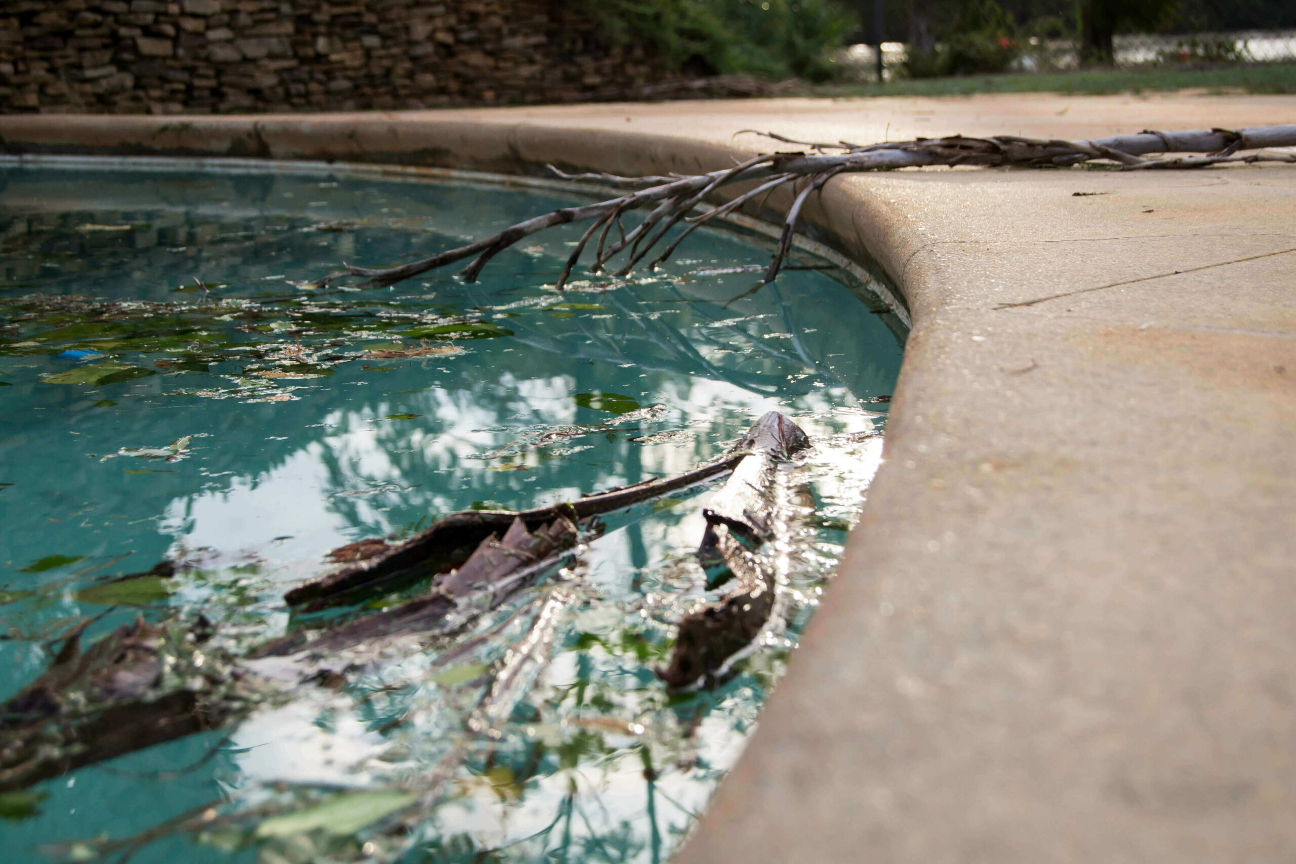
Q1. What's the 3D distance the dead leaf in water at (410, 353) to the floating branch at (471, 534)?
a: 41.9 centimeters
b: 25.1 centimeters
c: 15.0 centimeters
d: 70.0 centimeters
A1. d: 70.0 centimeters

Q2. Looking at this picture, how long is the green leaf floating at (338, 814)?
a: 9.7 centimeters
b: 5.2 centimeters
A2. a: 9.7 centimeters

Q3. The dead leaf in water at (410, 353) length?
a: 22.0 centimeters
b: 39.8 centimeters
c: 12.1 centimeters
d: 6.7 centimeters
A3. c: 12.1 centimeters

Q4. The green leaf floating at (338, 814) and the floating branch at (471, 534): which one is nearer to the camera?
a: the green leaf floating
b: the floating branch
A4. a: the green leaf floating

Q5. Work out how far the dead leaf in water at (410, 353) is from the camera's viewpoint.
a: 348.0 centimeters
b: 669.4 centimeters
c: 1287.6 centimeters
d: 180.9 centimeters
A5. d: 180.9 centimeters

